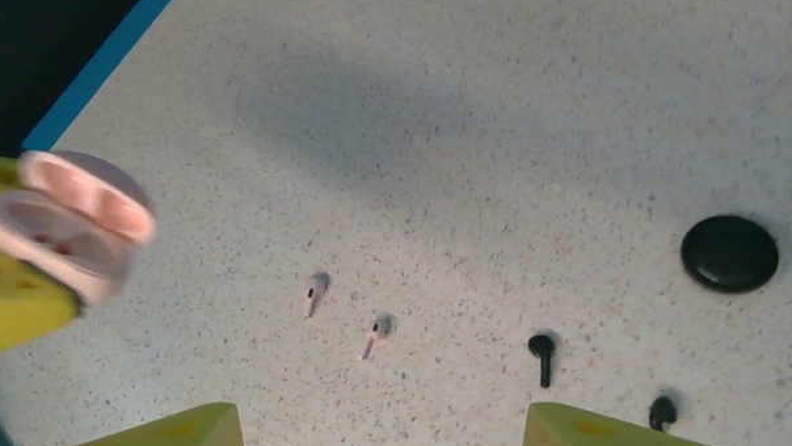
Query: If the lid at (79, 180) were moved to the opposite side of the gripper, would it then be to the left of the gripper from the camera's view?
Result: no
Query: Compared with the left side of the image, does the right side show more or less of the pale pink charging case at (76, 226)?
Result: less
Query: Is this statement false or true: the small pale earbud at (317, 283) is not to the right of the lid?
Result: false
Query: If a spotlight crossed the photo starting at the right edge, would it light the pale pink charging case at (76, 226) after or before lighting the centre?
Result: after
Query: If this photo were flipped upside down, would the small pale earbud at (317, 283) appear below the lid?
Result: no
